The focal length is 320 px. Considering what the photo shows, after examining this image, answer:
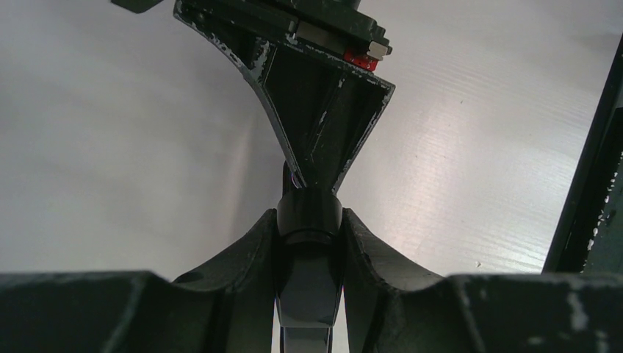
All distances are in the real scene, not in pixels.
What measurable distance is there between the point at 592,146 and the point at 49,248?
498 mm

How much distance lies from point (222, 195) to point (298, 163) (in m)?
0.120

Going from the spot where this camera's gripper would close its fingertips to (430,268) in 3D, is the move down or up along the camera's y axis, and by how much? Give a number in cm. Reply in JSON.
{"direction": "down", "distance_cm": 6.6}

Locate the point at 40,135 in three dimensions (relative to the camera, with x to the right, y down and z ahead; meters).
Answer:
(-0.209, -0.033, 0.240)

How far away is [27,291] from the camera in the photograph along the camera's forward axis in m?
0.032

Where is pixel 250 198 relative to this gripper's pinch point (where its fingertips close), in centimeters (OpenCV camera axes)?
(-5.1, -0.1, 11.6)

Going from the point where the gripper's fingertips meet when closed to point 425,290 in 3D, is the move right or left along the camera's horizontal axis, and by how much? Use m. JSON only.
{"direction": "right", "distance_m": 0.016}

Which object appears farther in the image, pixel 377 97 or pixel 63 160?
pixel 63 160

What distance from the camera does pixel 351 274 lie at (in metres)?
0.087

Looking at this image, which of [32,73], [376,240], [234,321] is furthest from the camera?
[32,73]

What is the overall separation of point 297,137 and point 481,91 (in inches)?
8.47

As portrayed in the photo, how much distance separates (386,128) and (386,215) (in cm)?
7.7

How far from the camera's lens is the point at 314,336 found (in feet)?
0.468

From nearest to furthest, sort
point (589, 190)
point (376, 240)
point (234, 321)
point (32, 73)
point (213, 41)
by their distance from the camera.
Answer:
point (234, 321), point (376, 240), point (213, 41), point (32, 73), point (589, 190)

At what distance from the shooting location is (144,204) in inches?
9.99

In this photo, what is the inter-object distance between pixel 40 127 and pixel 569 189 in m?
0.472

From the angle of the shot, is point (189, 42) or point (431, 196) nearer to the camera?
point (189, 42)

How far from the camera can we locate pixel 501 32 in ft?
0.947

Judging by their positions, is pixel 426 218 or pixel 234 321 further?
pixel 426 218

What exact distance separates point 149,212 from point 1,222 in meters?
0.107

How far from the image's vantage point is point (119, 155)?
0.249 metres

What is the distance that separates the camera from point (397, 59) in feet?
0.906

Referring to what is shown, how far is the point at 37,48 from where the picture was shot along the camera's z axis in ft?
0.774

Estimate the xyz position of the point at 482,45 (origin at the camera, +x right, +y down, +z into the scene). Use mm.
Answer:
(153, -122, 287)

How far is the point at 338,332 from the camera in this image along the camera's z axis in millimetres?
283

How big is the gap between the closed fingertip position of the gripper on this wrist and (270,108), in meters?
0.055

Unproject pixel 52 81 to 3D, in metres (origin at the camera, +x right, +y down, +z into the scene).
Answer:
(-0.199, -0.075, 0.239)
